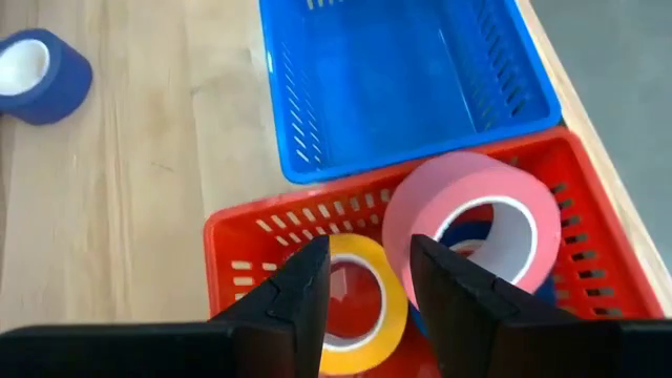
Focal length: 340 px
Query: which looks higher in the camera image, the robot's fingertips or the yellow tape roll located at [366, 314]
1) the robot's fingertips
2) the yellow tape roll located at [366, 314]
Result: 1
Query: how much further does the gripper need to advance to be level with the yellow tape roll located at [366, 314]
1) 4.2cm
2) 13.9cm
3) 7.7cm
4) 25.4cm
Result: 1
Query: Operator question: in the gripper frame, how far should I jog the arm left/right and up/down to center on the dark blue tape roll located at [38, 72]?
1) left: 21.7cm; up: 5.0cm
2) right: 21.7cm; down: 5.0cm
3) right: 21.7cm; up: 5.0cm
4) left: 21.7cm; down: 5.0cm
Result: 1
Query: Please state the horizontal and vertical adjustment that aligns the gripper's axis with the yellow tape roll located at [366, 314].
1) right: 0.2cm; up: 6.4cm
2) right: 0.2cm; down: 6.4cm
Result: 2
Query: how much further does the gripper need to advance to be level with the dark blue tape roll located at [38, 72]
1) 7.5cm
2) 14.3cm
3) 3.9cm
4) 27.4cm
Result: 2
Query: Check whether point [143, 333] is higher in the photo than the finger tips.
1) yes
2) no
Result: 2
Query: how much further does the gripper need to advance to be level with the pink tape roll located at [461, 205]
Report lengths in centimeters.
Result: 2.2cm
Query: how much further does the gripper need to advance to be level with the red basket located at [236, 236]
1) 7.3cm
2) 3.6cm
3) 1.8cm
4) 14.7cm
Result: 2
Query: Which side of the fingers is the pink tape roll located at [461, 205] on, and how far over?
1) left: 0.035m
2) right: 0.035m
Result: 2
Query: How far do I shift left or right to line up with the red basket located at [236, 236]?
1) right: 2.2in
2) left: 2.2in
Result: 2
